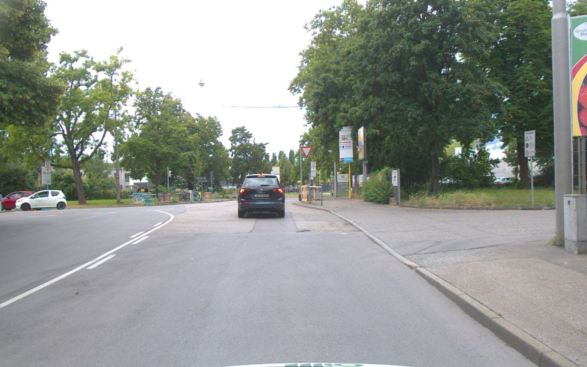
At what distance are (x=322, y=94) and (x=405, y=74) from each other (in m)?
13.5

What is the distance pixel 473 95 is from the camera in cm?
2121

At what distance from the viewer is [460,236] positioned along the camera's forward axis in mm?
11211

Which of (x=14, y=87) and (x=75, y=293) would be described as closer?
(x=75, y=293)

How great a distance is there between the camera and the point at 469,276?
7.02m

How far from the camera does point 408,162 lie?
26.6 meters

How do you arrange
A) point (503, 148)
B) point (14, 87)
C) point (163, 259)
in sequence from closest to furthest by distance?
point (163, 259)
point (14, 87)
point (503, 148)

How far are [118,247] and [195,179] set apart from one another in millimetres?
58819

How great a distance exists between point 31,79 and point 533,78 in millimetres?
27976

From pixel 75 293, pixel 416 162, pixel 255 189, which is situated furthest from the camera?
pixel 416 162

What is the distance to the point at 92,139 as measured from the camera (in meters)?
49.1

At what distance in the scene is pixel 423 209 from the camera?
784 inches

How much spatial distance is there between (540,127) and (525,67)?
8254mm

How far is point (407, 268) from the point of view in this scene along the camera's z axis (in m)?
8.22

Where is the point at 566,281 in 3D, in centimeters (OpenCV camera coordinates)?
(339, 121, 623)

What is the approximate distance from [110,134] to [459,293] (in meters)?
46.4

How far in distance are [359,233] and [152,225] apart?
7485 mm

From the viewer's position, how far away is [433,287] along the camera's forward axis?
6.95 meters

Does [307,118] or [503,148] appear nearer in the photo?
[503,148]

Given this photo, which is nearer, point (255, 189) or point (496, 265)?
point (496, 265)

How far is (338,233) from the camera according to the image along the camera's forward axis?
13.3 meters

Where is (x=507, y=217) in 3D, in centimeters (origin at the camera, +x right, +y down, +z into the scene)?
(657, 111, 1546)

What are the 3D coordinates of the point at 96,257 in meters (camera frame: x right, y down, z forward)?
(-4.21, 1.53, 10.27)
